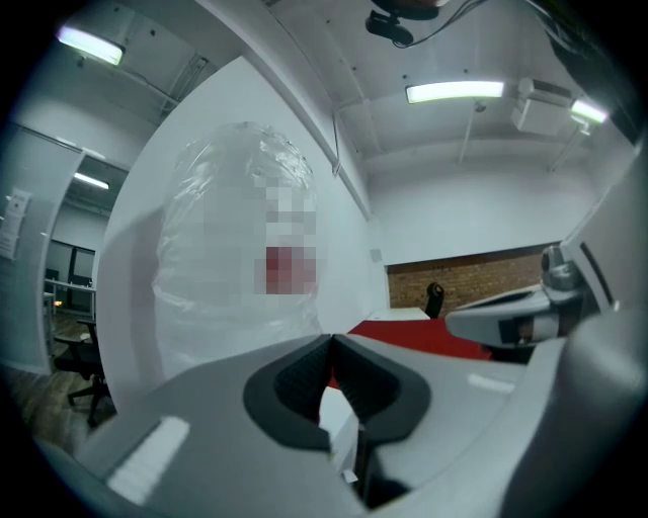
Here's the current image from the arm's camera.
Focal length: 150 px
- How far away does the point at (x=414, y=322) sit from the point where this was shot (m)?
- 1.062m
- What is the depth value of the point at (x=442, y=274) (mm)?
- 1705mm
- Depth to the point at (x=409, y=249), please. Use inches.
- 72.6in
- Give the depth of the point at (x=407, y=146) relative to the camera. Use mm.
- 1583mm
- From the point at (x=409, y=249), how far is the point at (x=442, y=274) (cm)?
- 56.8cm
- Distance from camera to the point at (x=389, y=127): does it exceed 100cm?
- yep
